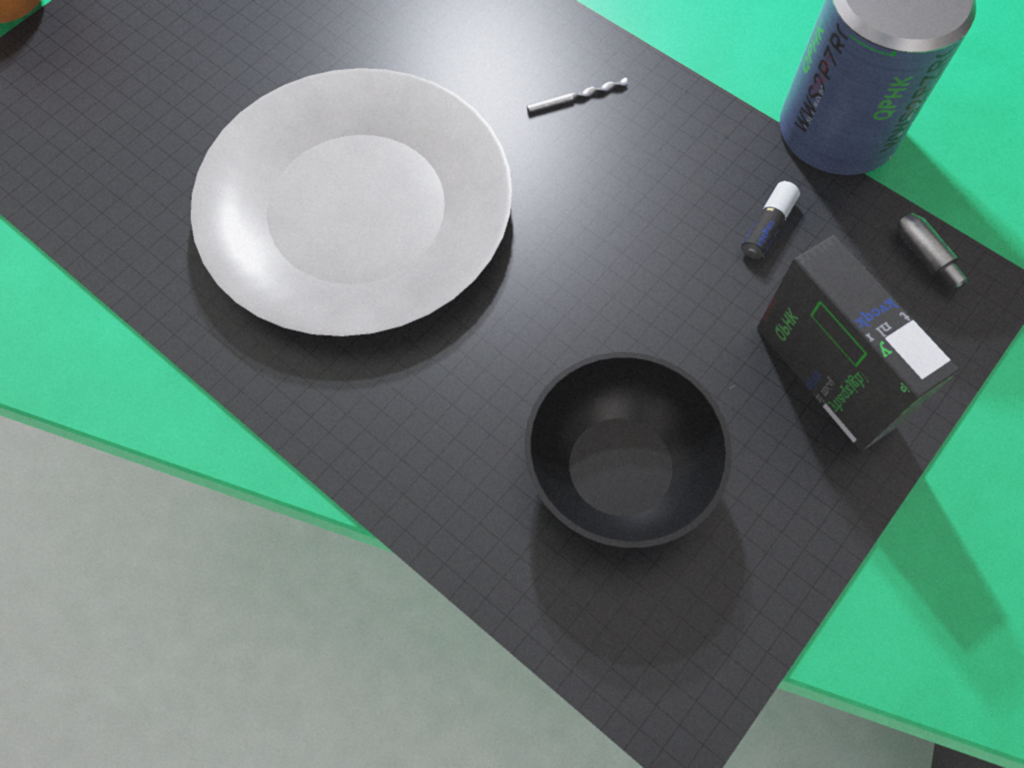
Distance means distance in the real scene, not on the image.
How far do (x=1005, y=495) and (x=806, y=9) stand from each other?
13.57 inches

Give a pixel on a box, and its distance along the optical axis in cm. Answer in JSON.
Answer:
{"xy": [852, 343], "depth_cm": 43.3}

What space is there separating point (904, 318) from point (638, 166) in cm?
19.7

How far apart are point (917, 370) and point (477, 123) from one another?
0.948 ft

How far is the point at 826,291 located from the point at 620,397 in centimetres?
11.7

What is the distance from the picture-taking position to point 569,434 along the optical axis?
0.48m

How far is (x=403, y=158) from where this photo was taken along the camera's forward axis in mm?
552

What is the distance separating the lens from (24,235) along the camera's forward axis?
21.18 inches

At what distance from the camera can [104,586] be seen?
1303mm

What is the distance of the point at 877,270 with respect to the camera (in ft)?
1.72

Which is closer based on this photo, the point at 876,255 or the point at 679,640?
the point at 679,640

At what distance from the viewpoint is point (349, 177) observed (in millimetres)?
546

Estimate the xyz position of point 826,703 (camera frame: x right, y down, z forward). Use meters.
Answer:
(0.158, 0.161, 0.451)

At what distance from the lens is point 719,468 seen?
0.45 meters

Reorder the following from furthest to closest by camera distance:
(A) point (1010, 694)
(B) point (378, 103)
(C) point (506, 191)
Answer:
(B) point (378, 103)
(C) point (506, 191)
(A) point (1010, 694)

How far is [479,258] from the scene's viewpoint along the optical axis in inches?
20.00

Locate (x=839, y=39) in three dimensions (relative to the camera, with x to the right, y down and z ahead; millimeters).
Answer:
(171, -180, 469)

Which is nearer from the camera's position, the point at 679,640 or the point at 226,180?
the point at 679,640
